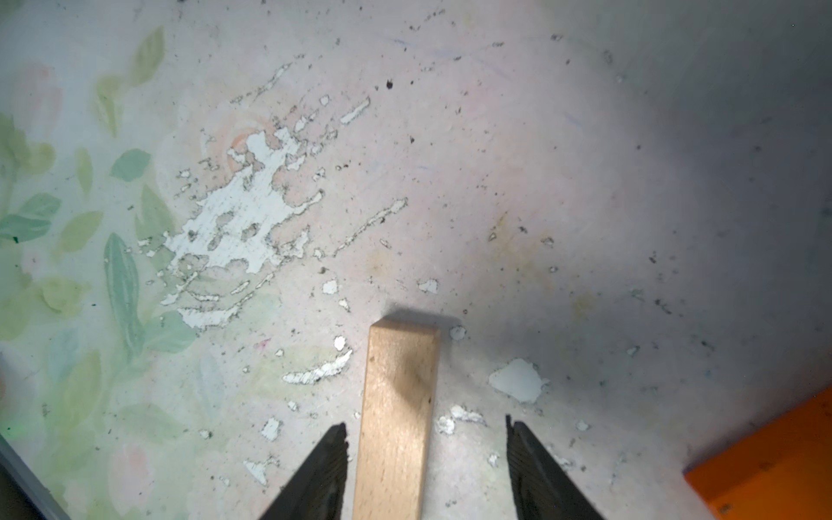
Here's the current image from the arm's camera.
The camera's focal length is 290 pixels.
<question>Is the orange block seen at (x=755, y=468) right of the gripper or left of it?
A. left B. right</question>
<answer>B. right</answer>
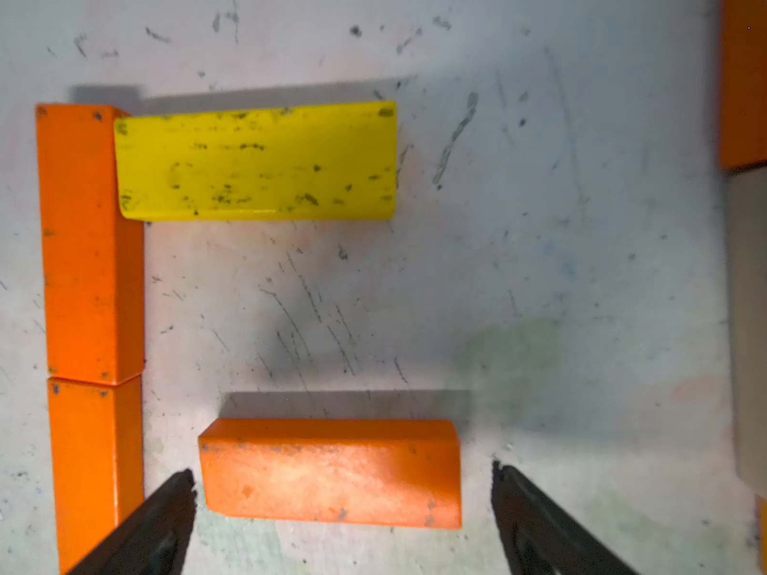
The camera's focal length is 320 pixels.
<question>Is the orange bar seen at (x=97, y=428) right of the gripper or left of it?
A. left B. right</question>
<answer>A. left</answer>
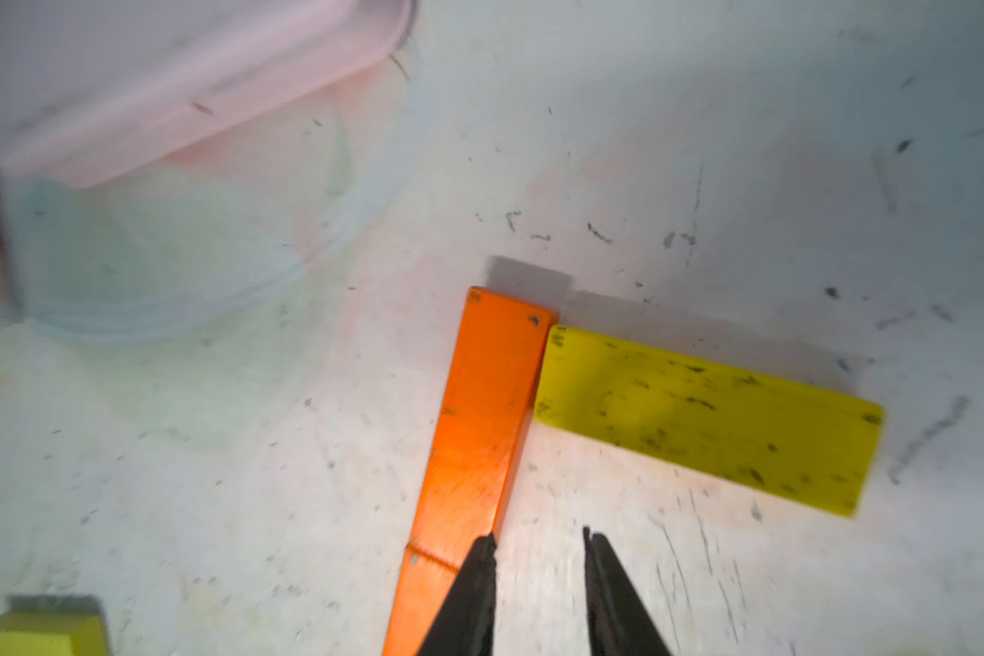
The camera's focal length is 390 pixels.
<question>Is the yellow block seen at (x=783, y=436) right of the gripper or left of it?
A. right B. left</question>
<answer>A. right</answer>
